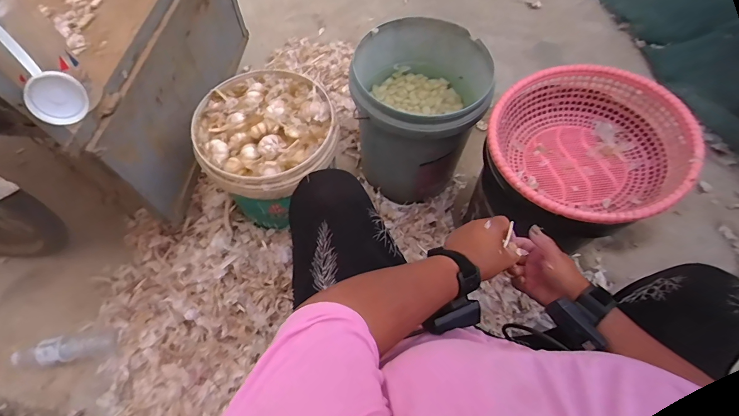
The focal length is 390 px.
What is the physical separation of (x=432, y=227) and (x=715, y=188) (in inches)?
30.84

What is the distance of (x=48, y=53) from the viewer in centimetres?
54.9

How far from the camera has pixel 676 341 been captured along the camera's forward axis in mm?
452

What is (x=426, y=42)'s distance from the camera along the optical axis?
950mm

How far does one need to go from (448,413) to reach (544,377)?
0.090 meters

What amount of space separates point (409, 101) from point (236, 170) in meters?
0.463

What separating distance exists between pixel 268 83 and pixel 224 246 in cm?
38.7

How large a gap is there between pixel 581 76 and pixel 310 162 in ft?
1.807

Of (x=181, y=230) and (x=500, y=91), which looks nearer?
(x=181, y=230)

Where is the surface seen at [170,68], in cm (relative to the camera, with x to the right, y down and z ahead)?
(-42.1, -29.4, 81.4)

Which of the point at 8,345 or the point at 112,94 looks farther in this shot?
the point at 8,345

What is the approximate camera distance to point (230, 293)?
833 millimetres

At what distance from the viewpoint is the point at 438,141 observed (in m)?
0.806

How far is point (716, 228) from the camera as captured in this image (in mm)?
1004

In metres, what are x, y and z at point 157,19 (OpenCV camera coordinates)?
(-0.417, -0.371, 0.757)

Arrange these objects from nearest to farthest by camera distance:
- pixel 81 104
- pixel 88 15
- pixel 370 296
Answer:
pixel 370 296, pixel 81 104, pixel 88 15

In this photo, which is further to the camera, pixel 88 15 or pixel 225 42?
pixel 225 42

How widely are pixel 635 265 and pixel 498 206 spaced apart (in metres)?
0.474

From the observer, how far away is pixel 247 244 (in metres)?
0.909

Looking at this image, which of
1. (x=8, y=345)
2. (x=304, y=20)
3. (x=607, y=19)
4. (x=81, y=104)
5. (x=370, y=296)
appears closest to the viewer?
(x=370, y=296)

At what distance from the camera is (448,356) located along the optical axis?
27.0 centimetres

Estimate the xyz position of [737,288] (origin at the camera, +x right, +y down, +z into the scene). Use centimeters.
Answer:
(45.8, 10.0, 48.0)

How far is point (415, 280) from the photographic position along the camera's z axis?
0.387m
